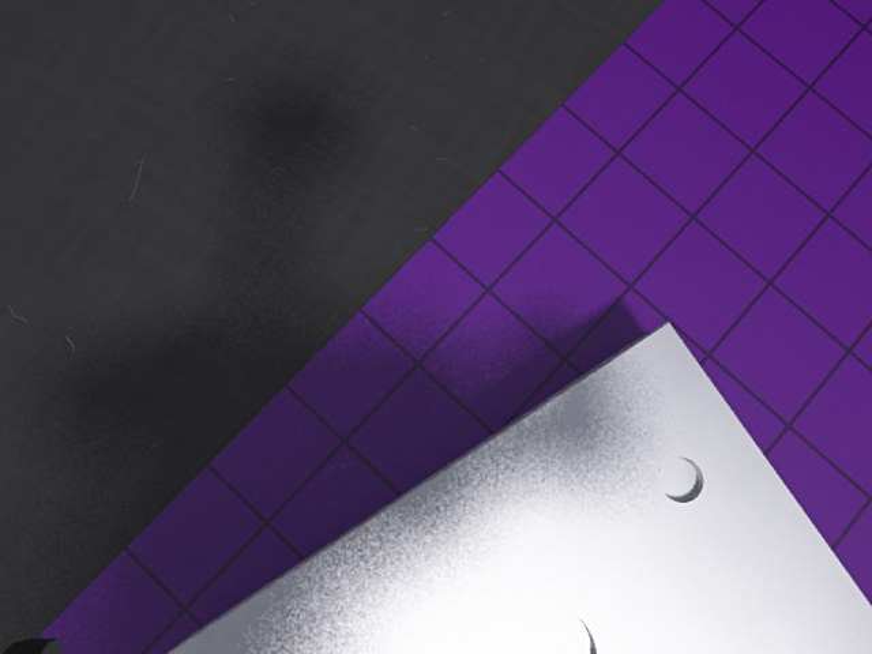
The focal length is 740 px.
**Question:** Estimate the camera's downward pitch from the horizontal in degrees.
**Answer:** 78

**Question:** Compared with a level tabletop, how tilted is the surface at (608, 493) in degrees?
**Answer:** 0

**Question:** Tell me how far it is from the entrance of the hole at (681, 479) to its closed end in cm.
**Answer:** 0.4

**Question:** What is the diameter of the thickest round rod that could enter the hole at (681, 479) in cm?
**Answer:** 1.2

